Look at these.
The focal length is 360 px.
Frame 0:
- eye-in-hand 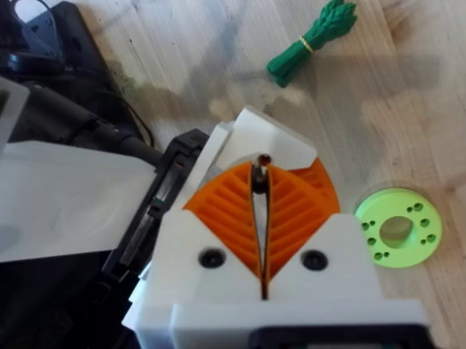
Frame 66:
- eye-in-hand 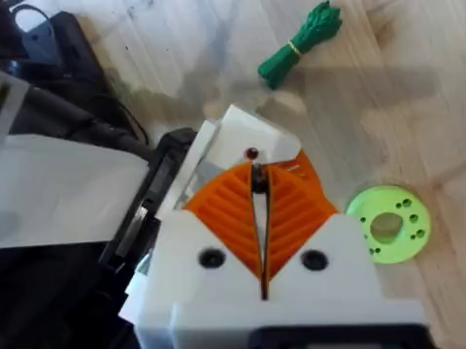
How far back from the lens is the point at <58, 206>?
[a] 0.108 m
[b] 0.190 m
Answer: b
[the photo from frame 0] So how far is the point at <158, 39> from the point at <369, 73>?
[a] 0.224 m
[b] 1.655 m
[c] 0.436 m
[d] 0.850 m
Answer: a
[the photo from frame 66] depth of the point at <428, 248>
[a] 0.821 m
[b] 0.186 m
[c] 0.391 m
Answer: c
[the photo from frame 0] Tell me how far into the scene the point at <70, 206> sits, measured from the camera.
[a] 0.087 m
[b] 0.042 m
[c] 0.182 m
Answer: c
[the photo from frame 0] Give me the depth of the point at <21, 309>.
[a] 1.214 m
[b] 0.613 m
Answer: a
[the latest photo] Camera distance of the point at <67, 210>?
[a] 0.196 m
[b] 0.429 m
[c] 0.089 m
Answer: a
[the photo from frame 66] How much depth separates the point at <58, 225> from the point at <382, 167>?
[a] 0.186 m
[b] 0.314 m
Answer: a
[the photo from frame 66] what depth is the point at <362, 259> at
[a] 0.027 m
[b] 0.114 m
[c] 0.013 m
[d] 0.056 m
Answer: b
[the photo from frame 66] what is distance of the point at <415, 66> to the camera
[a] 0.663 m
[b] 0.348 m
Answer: b
